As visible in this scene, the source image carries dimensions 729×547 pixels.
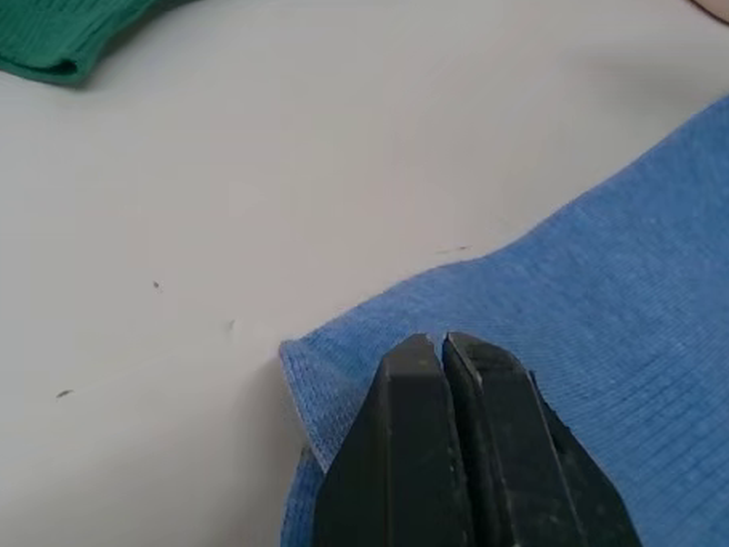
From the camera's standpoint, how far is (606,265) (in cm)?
14.9

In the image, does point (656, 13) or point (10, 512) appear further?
point (656, 13)

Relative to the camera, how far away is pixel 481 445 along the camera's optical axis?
0.066 m

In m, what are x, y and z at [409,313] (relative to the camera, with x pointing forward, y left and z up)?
(0.122, -0.009, -0.008)

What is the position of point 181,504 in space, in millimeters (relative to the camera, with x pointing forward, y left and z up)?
(104, 30, -38)

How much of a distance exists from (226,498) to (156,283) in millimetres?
50

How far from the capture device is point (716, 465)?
123 millimetres

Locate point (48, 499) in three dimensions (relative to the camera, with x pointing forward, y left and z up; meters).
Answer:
(0.101, 0.051, -0.036)

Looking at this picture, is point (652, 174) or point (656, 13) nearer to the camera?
point (652, 174)

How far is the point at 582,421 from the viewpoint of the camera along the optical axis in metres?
0.119

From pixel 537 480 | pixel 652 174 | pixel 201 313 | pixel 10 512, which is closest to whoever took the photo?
pixel 537 480

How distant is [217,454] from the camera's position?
0.110 metres

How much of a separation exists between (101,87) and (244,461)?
4.47 inches

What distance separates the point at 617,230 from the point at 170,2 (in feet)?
0.507

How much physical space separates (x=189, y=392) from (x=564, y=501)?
0.252 ft

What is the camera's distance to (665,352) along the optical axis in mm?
137

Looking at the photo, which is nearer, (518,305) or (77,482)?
(77,482)

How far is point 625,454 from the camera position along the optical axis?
117mm

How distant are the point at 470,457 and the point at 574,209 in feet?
0.363

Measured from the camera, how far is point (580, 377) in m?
0.126

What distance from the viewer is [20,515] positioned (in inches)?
3.88

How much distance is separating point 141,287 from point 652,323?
112mm

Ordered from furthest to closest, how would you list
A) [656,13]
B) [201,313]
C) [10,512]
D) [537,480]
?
[656,13] → [201,313] → [10,512] → [537,480]
